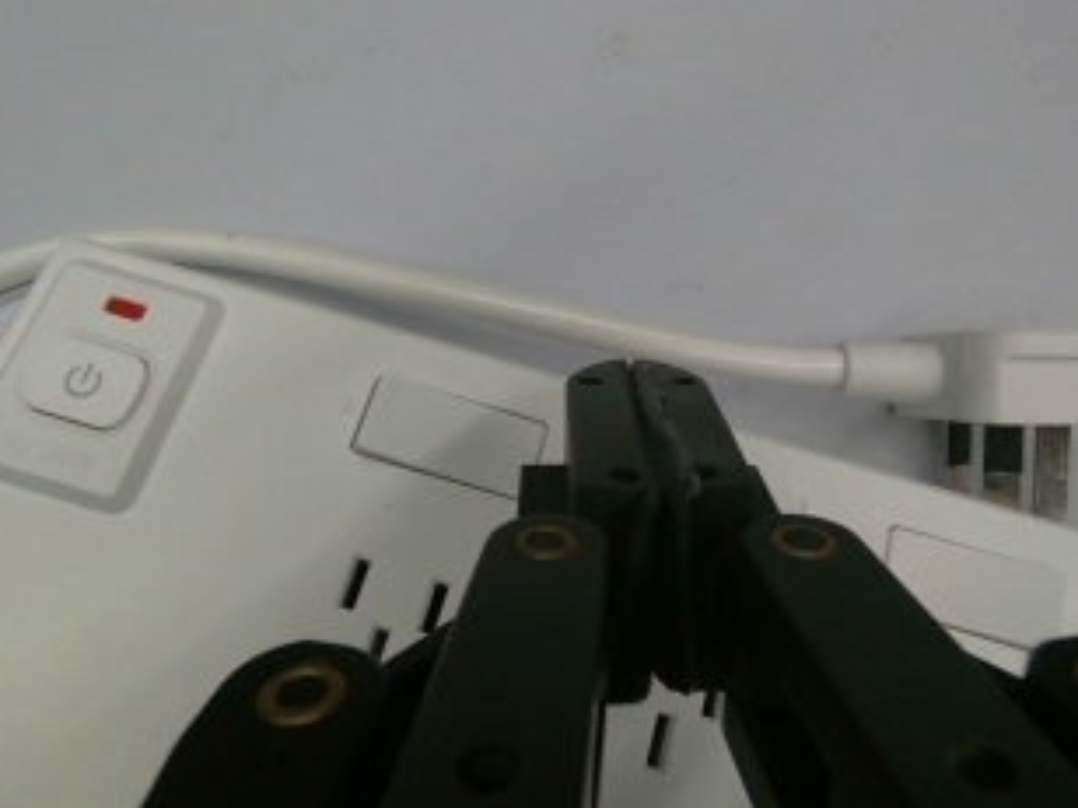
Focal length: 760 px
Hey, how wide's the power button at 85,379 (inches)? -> 0.7 inches
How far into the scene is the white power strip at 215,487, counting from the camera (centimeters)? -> 12.0 centimeters
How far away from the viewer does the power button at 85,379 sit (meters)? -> 0.121 meters
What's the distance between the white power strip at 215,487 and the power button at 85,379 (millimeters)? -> 28 millimeters
